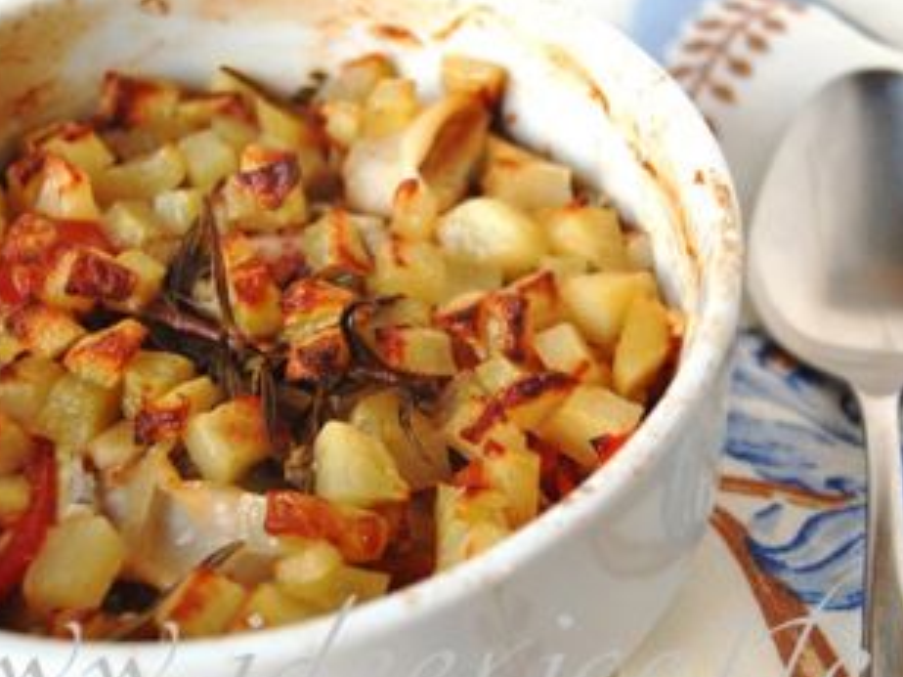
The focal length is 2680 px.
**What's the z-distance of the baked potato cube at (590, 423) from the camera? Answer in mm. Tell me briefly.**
The distance between the lens and the baked potato cube at (590, 423) is 443 mm.

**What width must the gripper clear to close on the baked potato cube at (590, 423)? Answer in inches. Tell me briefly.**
The baked potato cube at (590, 423) has a width of 0.7 in.

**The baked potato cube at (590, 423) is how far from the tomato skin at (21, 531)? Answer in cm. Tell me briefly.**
The tomato skin at (21, 531) and the baked potato cube at (590, 423) are 9.4 cm apart.

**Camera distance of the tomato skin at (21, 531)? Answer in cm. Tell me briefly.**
The distance from the camera to the tomato skin at (21, 531) is 43.1 cm.

